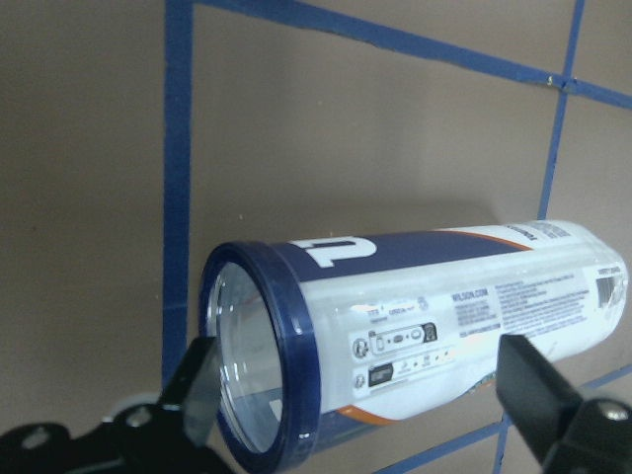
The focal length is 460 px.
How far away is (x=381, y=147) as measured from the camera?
220mm

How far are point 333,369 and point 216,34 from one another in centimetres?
12.5

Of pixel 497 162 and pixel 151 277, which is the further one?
pixel 497 162

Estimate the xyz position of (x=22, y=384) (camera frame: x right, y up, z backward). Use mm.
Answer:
(-103, -51, -157)

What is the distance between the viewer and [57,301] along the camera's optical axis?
15.8 cm

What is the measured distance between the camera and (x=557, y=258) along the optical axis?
206mm

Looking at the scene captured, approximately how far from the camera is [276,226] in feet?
0.65

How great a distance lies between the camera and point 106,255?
163 millimetres

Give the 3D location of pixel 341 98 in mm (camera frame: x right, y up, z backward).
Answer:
(8, 60, -202)

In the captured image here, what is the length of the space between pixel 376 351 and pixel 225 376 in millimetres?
63

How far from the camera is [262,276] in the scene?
13.5 cm

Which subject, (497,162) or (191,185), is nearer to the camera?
(191,185)

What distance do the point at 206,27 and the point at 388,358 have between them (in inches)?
5.16

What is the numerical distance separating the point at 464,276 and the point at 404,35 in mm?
117

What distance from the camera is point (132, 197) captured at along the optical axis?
0.538ft

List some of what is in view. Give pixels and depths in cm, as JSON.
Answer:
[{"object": "bucket", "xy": [425, 326], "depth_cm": 15.2}]

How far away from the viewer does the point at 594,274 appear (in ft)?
0.70

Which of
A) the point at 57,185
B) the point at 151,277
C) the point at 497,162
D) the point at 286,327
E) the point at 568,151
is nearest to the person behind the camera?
the point at 286,327
